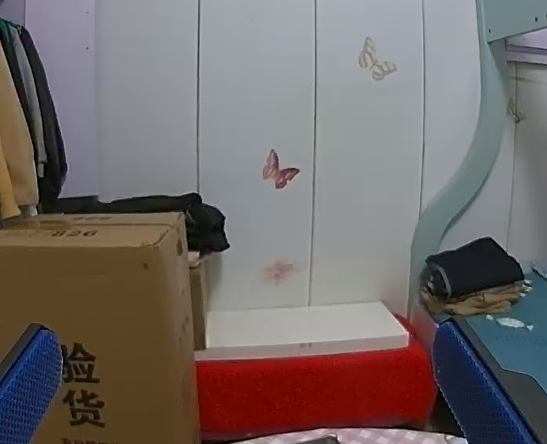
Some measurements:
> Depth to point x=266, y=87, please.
1604mm
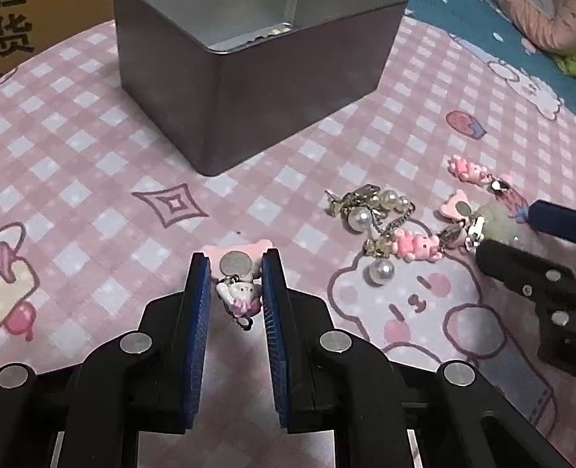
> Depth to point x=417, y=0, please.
1063mm
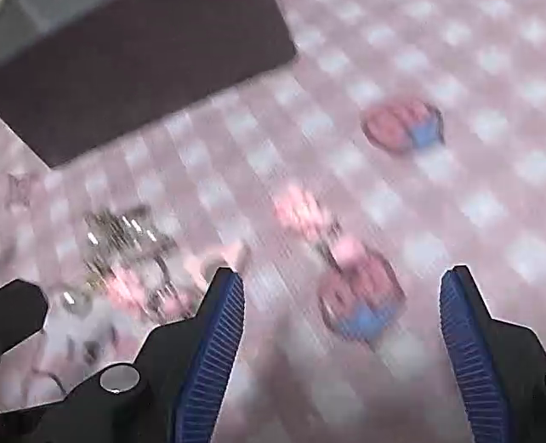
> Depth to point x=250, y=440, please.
153mm
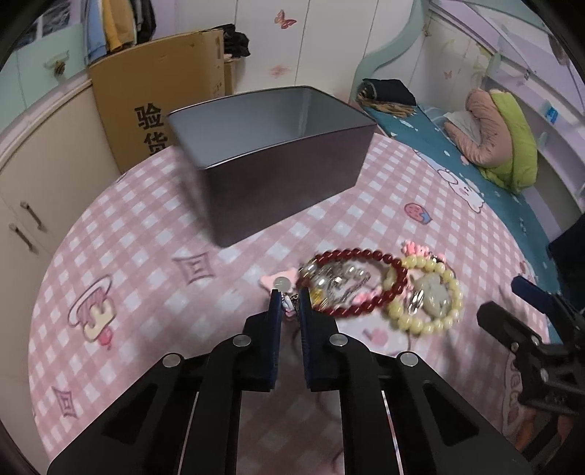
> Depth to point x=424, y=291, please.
144mm
